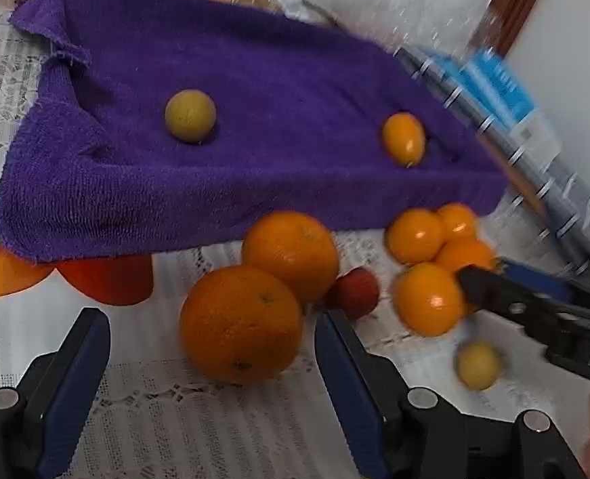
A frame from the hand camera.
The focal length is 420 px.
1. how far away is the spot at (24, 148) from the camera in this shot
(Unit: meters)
0.112 m
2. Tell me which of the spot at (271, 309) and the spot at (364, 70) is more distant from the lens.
The spot at (364, 70)
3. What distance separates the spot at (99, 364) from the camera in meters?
0.097 m
